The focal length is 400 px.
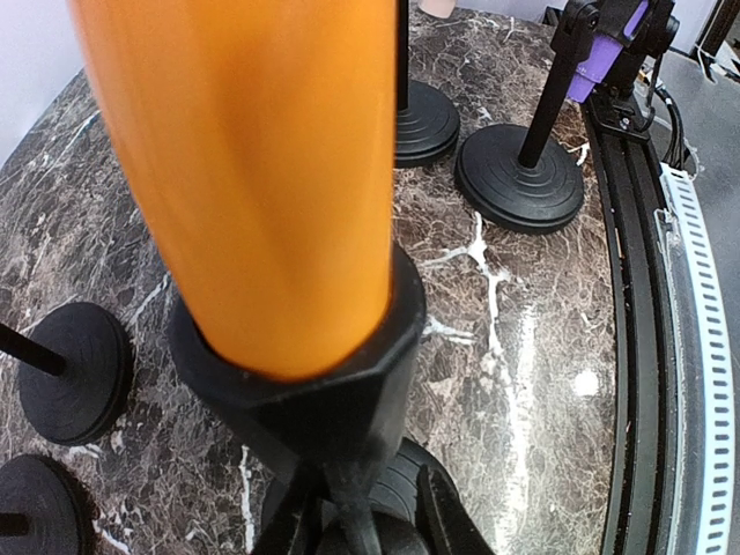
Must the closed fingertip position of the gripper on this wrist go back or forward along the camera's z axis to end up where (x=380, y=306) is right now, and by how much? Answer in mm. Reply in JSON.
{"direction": "back", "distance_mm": 40}

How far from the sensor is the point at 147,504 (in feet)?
0.67

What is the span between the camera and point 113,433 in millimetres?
225

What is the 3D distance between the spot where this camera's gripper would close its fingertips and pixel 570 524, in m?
0.19

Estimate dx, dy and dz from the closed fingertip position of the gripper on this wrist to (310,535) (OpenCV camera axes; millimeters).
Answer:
(-12, -6, -29)

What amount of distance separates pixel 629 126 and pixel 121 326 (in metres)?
0.51

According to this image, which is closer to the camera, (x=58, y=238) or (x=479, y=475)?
(x=479, y=475)

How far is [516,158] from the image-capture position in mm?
293

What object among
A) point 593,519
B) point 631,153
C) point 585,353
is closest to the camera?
point 593,519

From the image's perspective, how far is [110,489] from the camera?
206mm

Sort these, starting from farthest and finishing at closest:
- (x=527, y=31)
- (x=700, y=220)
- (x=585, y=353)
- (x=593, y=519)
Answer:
(x=527, y=31) > (x=700, y=220) > (x=585, y=353) > (x=593, y=519)

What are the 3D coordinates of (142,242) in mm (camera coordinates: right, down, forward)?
(-181, -31, 295)

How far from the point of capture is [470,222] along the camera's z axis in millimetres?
291

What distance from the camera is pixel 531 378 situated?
23.5 centimetres

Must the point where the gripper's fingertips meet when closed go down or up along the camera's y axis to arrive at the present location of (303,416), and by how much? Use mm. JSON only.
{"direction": "up", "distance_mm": 36}

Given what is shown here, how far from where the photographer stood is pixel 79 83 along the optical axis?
0.43 metres

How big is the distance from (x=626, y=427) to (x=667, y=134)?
0.34 meters

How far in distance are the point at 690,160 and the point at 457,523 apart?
1.544 ft

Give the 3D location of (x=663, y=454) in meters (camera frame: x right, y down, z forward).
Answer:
(0.212, 0.123, 0.203)

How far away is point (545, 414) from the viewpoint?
22.4cm

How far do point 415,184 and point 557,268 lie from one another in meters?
0.13

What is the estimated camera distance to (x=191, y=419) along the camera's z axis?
231 mm

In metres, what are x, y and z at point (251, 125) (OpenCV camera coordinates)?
(-0.009, -0.013, 0.030)

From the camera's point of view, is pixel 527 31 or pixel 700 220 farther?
pixel 527 31

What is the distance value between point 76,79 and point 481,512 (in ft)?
2.34

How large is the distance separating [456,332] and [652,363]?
156 millimetres

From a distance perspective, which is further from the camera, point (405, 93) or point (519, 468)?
point (405, 93)
